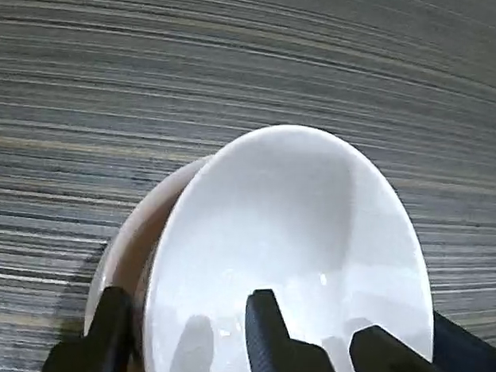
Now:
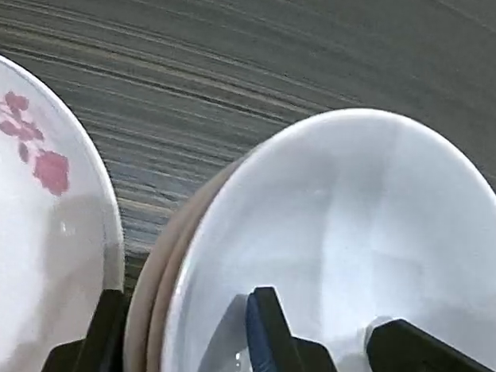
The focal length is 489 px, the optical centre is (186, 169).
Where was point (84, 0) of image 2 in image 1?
out of view
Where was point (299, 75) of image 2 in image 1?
out of view
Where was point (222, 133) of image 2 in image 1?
[29, 50]
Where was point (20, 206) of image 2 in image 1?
out of view
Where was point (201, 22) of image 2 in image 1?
out of view
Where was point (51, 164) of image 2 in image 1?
out of view
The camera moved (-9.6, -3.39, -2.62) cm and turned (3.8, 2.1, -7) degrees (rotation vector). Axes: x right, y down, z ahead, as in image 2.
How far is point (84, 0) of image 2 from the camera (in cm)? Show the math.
In image 1: out of view, so can't triangulate
Depth ~ 25.5 cm
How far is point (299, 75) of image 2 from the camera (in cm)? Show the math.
In image 1: out of view, so can't triangulate
Depth ~ 27.9 cm
